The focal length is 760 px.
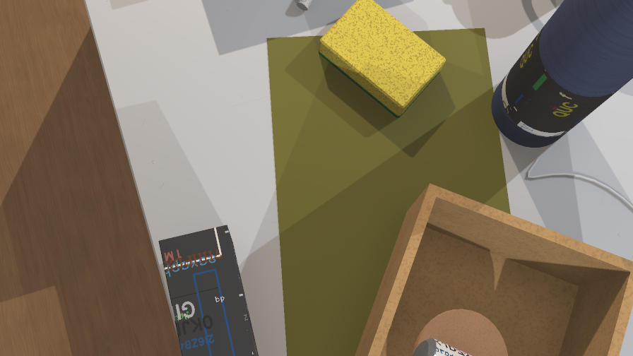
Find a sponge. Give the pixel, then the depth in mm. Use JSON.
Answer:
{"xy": [381, 56], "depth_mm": 795}

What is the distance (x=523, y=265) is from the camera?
0.779 metres

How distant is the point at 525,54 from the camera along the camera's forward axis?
0.719 m

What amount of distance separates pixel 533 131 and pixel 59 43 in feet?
4.134

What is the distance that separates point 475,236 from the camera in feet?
2.452

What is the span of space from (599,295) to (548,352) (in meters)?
0.086

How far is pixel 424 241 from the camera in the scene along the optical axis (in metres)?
0.780

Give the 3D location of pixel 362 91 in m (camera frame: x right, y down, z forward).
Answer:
(0.049, -0.094, 0.821)

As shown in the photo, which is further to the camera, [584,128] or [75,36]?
[75,36]

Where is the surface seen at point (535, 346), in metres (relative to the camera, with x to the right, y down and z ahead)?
(0.219, 0.169, 0.759)

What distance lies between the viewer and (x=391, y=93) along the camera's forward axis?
2.577ft

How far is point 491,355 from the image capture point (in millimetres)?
687

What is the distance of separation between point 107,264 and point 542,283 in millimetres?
1058

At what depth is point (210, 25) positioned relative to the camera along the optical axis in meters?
0.831

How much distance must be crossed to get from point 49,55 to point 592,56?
1382 mm

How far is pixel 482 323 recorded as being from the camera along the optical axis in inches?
27.07

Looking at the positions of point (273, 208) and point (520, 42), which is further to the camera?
point (520, 42)

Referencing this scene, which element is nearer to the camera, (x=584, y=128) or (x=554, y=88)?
(x=554, y=88)
